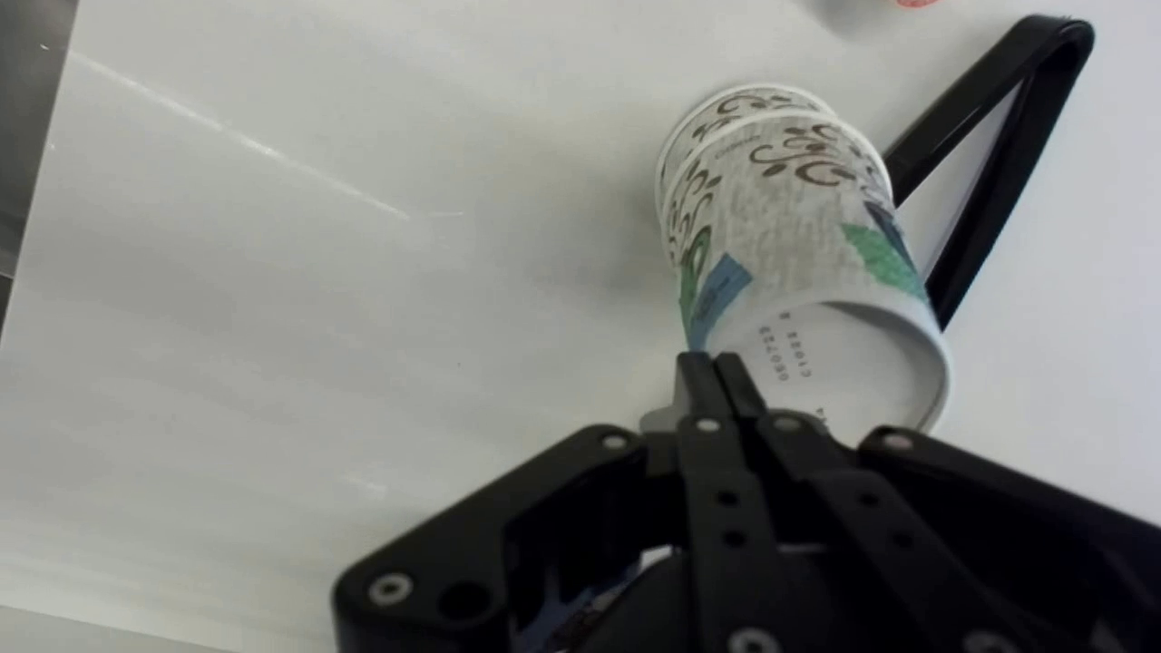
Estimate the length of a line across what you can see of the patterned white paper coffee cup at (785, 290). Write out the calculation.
Physical size ~ 6.4 cm
Endpoints: (685, 326), (905, 249)
Size in pixels = sqrt((905 - 685)**2 + (326 - 249)**2) = 233 px
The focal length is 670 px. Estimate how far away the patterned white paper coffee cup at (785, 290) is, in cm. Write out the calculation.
Distance = focal length * physical size / size in pixels = 670 * 6.4 / 233 = 18.4 cm
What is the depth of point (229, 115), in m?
0.261
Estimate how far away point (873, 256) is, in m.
0.177
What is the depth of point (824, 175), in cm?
20.4
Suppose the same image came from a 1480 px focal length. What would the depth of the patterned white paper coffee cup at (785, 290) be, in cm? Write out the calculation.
Distance = focal length * physical size / size in pixels = 1480 * 6.4 / 233 = 40.7 cm
